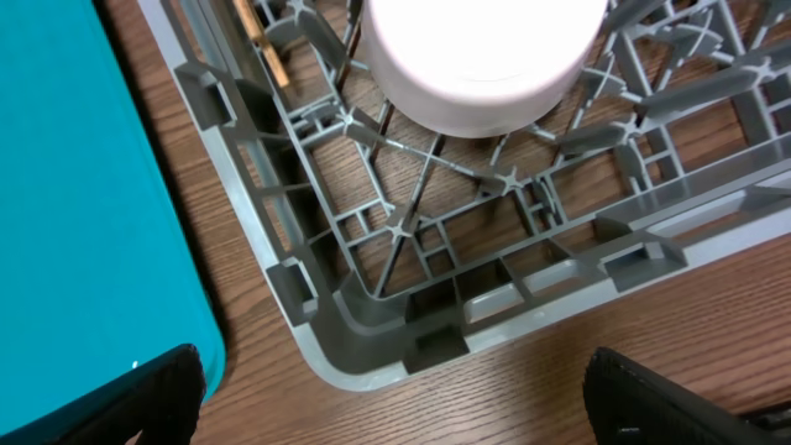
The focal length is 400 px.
To line the hand up with the small white bowl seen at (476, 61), how far left or right, and how far up or down? Answer in cm.
3.4 cm to the right / 6.3 cm up

Suppose you drive the end effector forward by 20 cm. Would you still come up short of the small white bowl? (Y/N)
N

Distance between end-effector fingertips and the teal tray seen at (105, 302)? Answer in cm.
29.7 cm

